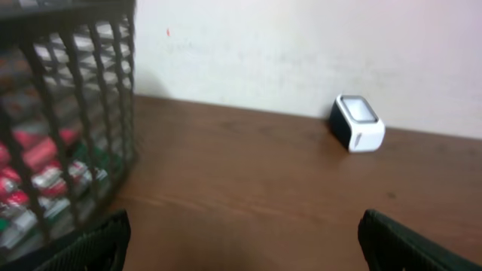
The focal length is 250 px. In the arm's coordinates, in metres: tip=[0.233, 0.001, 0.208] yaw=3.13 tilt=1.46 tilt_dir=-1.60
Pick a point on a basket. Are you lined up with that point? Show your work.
Basket: pixel (68, 151)
Where the gripper would land if lowered vertically: below the picture
Gap right in the picture ≈ -0.149 m
Gap up in the picture ≈ 0.115 m
Picture right, in the arm's axes = (cos(yaw), sin(yaw)) = (cos(3.13), sin(3.13)) = (-1.000, 0.012)
Picture up, in the arm's axes = (-sin(yaw), cos(yaw)) = (-0.012, -1.000)
Move = gap right × picture right + gap up × picture up = -0.149 × (-1.000, 0.012) + 0.115 × (-0.012, -1.000) = (0.148, -0.117) m
Goal = tip + move = (0.233, 0.001) + (0.148, -0.117) = (0.381, -0.116) m
Distance to move = √(0.148² + (-0.117)²) = 0.189 m
Lined up (within 0.02 m)? 0.189 ≥ 0.02, so no
